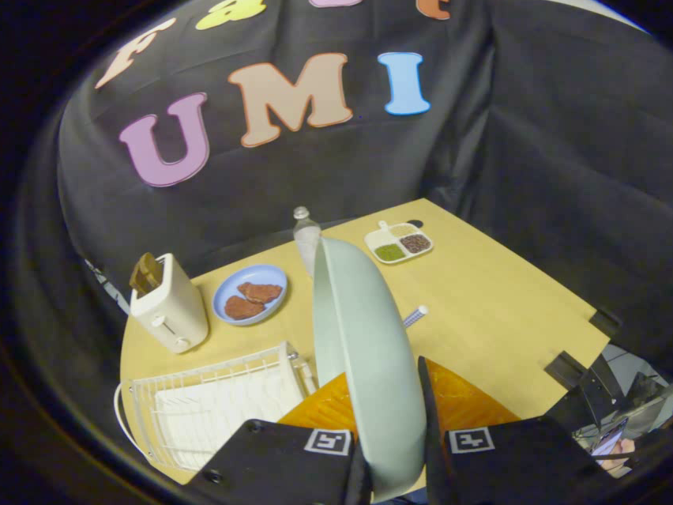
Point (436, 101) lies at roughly 76.1 centimetres from the camera.
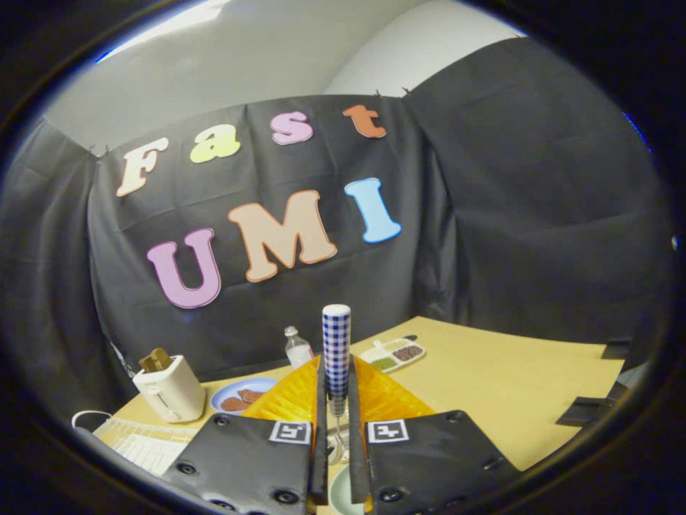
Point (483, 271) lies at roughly 93.9 centimetres from the camera.
